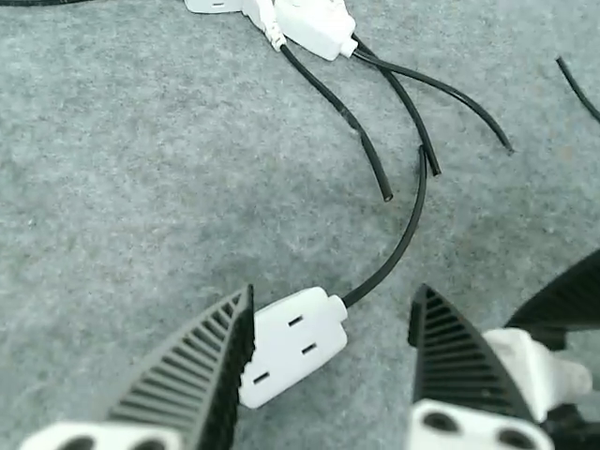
Find the depth of the spot at pixel column 79, row 95.
A. 77 cm B. 152 cm C. 39 cm D. 20 cm
D
i need the depth for the spot at pixel column 402, row 251
A. 22 cm B. 107 cm C. 49 cm
A
I want to know how far the spot at pixel column 505, row 303 is from the camera.
A. 110 cm B. 11 cm C. 24 cm D. 51 cm
C
Order the spot at pixel column 103, row 104 and the spot at pixel column 361, row 52 by distance to the camera: which is closest?
A. the spot at pixel column 361, row 52 B. the spot at pixel column 103, row 104
B
What distance separates the spot at pixel column 79, row 95 from the spot at pixel column 505, row 303?
A. 24 cm B. 50 cm C. 12 cm
A
Measure the straight-line distance from the spot at pixel column 361, row 52 to the spot at pixel column 416, row 248.
A. 3 cm B. 12 cm C. 6 cm D. 2 cm
B
Distance of the spot at pixel column 416, row 248 from the lens?
A. 23 cm B. 13 cm
A
